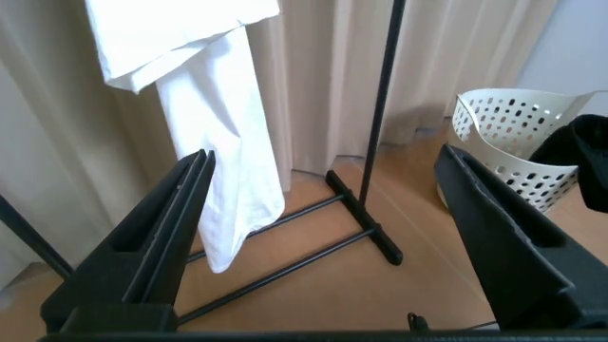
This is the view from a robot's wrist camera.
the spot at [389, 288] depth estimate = 0.85 meters
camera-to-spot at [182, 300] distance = 0.83 meters
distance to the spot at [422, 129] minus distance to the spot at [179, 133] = 0.99 meters
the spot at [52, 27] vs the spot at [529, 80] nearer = the spot at [52, 27]
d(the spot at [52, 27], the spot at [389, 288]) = 0.93 meters
